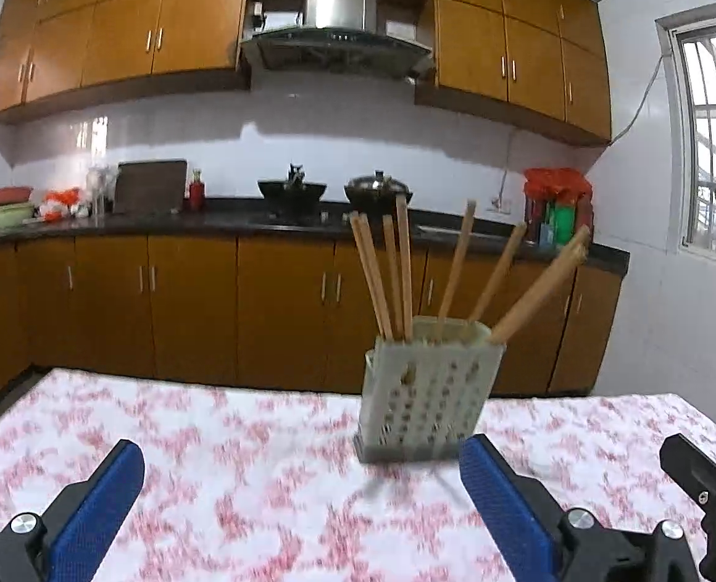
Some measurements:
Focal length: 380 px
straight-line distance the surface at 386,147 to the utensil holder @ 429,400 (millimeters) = 1846
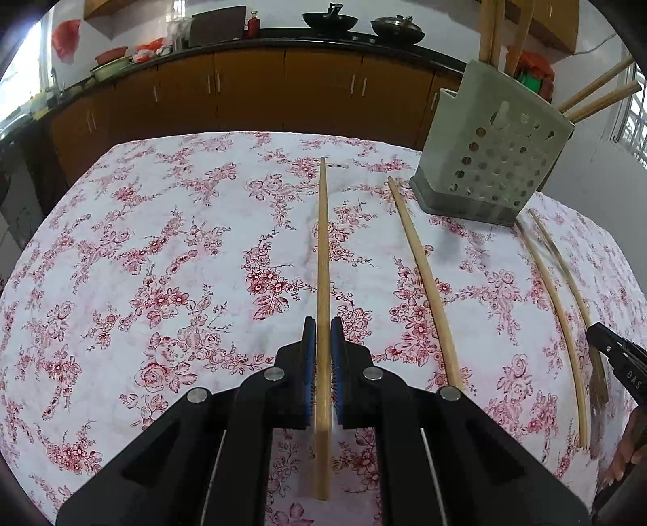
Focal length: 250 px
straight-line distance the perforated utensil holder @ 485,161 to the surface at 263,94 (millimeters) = 1279
